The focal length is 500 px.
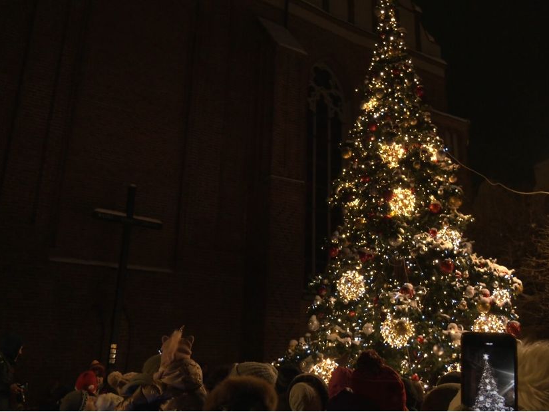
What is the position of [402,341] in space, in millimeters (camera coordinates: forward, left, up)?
(6953, -1814, -1916)

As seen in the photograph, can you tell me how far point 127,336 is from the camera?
10683 mm

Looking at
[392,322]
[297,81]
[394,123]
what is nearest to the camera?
[392,322]

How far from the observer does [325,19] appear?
15751 millimetres

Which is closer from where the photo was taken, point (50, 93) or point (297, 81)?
point (50, 93)

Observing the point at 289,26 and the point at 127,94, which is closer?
the point at 127,94

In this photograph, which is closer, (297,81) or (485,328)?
(485,328)

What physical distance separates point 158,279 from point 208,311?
139cm

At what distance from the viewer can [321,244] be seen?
45.6 ft

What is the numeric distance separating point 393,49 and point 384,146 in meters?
2.06

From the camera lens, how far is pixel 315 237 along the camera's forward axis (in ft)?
45.7

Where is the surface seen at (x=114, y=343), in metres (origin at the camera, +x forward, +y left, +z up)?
(9.41, 2.92, -2.51)

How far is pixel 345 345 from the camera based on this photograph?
23.9 feet

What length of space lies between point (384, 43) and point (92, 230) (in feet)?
23.4

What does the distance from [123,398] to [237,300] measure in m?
8.82

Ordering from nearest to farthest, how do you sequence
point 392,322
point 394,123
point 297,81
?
point 392,322 → point 394,123 → point 297,81

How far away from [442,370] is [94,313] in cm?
704

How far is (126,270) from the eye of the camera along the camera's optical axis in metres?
10.1

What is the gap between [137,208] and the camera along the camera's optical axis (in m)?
11.7

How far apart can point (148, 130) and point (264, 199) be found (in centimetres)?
320

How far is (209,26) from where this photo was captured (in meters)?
13.5

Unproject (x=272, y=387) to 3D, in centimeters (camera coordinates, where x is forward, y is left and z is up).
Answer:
(242, 1, -88)

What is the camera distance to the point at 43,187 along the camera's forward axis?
10.6 meters
